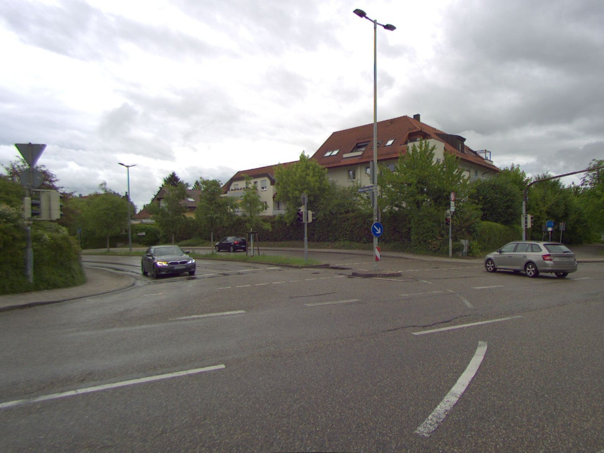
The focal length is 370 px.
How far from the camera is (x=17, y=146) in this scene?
11.7 m

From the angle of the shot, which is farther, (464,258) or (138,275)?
(464,258)

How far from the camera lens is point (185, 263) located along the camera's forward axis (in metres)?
17.6

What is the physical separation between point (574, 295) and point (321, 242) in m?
26.7

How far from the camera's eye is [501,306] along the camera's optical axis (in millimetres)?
7725

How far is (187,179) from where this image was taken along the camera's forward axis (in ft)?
111

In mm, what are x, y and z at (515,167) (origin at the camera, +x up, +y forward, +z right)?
(6579, 42249, 24853)

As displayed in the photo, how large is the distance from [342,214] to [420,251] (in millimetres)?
9432

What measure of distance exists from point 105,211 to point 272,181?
1751 cm

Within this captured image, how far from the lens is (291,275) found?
14.2m

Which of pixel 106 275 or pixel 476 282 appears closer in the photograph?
pixel 476 282

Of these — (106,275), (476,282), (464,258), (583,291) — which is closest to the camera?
(583,291)

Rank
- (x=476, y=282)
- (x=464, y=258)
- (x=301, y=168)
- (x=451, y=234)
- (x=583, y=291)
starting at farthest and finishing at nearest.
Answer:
1. (x=301, y=168)
2. (x=451, y=234)
3. (x=464, y=258)
4. (x=476, y=282)
5. (x=583, y=291)

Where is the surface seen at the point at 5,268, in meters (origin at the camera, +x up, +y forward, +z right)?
(-1.16, 10.95, -8.40)

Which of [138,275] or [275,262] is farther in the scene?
[275,262]

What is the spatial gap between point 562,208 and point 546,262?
45.1 metres

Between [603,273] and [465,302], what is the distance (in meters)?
11.0

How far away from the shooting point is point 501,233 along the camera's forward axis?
111 ft

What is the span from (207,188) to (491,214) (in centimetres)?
2611

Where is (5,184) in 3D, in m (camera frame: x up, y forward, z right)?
(1.95, 18.55, -14.24)

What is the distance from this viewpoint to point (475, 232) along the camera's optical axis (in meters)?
27.2

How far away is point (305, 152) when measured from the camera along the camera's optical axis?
40195 millimetres

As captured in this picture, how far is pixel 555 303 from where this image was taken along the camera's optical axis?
26.5 ft
